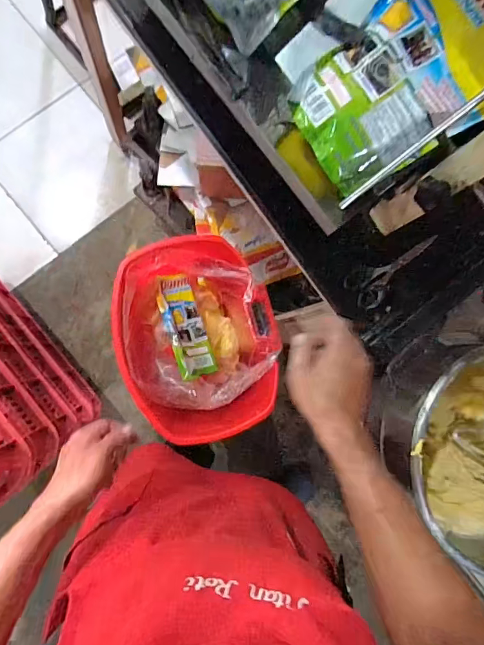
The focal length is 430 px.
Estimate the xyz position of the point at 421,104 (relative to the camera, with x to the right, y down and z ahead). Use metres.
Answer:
(0.167, -0.204, 0.400)

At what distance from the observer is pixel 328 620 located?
0.976ft

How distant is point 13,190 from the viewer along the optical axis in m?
1.39

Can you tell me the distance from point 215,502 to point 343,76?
57.2cm

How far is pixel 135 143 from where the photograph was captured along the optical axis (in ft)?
3.90

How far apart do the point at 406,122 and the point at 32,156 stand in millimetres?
1347

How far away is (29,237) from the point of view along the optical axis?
1.38 metres

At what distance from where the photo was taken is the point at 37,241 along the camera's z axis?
1.38m

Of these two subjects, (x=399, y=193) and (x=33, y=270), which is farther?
(x=33, y=270)

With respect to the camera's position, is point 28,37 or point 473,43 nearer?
point 473,43

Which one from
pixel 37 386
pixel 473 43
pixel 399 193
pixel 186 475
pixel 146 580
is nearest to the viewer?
pixel 146 580

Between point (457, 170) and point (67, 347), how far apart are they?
1267 mm

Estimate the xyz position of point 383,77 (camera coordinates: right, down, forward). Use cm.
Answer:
(13.2, -22.9, 40.0)

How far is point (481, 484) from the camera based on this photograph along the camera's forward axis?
3.054ft

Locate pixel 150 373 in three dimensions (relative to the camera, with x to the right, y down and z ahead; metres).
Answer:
(-0.189, 0.104, 0.881)

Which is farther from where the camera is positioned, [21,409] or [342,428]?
[21,409]

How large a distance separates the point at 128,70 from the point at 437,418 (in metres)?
1.33

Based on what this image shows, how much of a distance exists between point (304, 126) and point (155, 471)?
591 millimetres

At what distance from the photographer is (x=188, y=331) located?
876 millimetres

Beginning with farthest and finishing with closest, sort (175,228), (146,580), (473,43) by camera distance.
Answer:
1. (175,228)
2. (473,43)
3. (146,580)

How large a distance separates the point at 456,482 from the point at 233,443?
63.9 centimetres

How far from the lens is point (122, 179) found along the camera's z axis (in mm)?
1424

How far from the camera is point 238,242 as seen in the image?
113.9 cm
